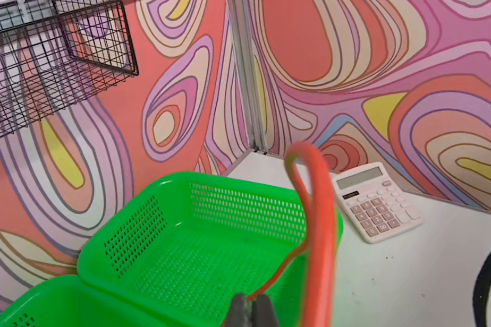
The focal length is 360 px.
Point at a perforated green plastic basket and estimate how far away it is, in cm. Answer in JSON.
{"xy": [204, 234], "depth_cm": 68.9}
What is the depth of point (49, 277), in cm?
57.1
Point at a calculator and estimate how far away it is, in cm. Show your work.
Position in the image: (374, 201)
Endpoints: (358, 166), (392, 236)
Size in pixels = sqrt((392 - 358)**2 + (236 - 166)**2) = 78 px
Actual size ~ 14.5 cm
Distance = focal length * actual size / size in pixels = 360 * 14.5 / 78 = 66.9 cm
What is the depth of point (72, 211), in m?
0.590
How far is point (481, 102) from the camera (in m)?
0.627
